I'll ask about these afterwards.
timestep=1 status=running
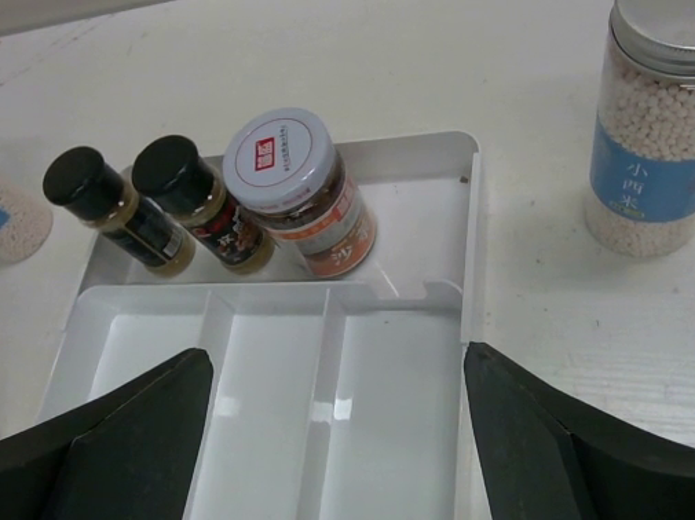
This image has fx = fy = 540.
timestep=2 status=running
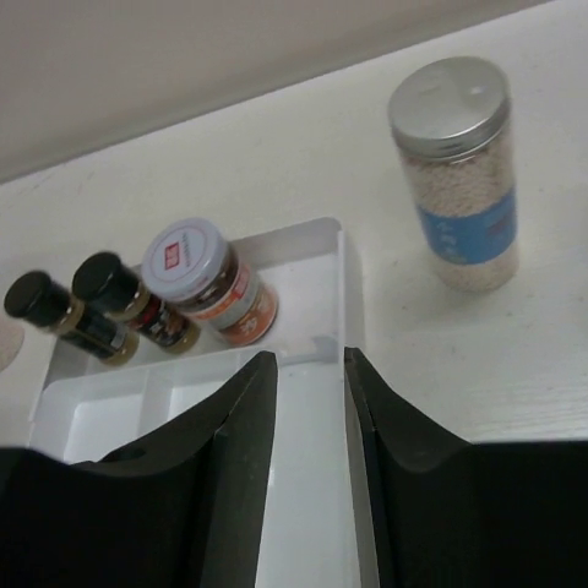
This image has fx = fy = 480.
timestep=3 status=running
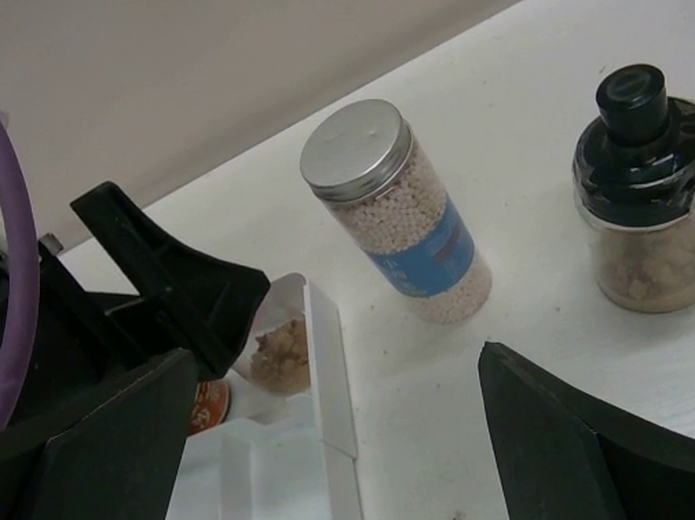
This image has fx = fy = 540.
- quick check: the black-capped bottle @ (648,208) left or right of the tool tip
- Right
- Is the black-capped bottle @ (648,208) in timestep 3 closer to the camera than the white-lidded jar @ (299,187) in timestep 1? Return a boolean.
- True
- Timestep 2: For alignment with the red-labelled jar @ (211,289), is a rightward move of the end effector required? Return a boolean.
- False
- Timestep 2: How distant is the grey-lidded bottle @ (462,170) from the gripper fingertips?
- 14.1cm
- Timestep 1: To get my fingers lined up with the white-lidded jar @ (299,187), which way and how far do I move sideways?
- 2.2cm left
